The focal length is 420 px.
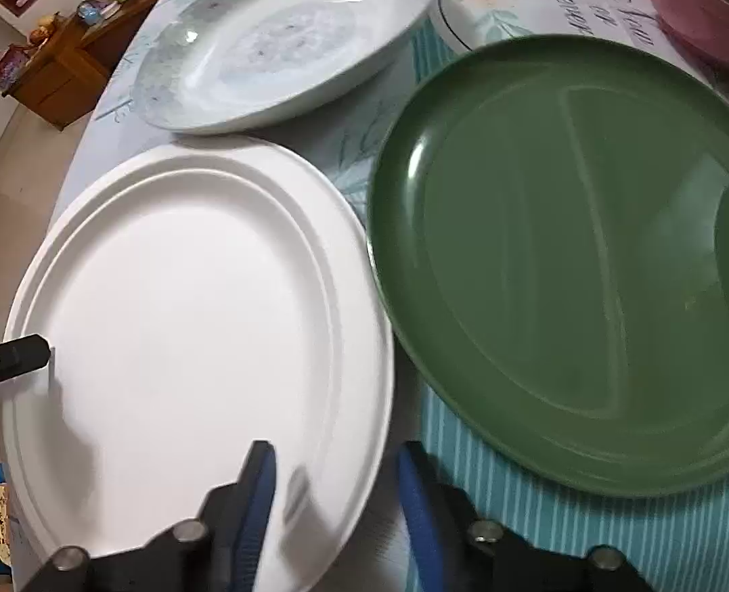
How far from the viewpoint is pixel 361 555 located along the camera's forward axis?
0.385 feet

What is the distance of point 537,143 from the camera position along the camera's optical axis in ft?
0.460

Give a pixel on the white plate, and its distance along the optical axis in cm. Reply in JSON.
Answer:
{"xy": [200, 346], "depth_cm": 16.0}

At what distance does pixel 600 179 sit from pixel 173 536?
16.9cm

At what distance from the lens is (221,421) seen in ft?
0.479

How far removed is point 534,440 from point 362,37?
0.209m

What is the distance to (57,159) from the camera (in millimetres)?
1694

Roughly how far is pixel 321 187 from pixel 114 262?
0.416ft

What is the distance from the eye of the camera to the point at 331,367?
0.437ft

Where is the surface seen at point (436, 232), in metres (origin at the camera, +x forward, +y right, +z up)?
(0.139, 0.025, 0.022)

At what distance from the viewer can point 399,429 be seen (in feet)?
0.421

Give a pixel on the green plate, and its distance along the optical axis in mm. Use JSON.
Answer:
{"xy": [592, 264], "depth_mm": 126}

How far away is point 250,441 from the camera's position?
140mm

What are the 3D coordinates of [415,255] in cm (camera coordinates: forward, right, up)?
(13.5, 1.7, 1.3)

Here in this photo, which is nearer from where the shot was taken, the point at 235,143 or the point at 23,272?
the point at 235,143

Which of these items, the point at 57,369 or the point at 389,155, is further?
the point at 57,369

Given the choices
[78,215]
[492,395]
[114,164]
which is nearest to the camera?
[492,395]

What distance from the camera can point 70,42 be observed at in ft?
4.464

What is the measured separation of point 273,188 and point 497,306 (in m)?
0.094
